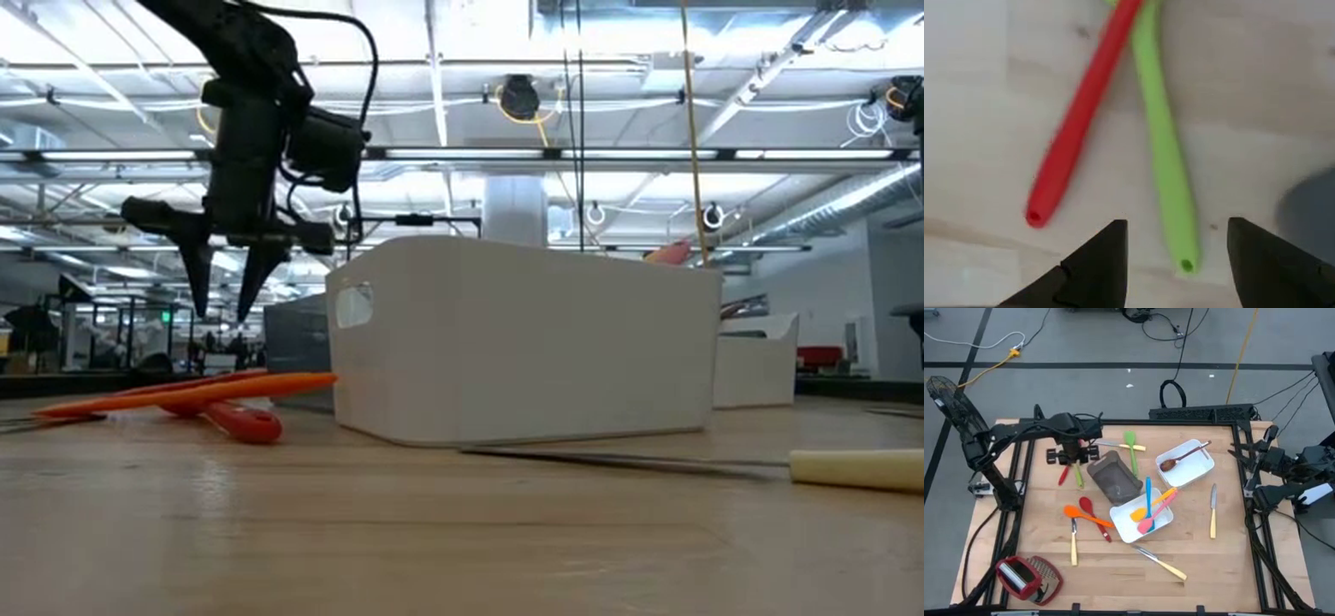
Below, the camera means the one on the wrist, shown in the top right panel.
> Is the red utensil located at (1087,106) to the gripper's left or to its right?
left
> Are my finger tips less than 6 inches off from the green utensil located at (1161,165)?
yes
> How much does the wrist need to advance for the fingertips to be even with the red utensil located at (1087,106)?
7.3 centimetres
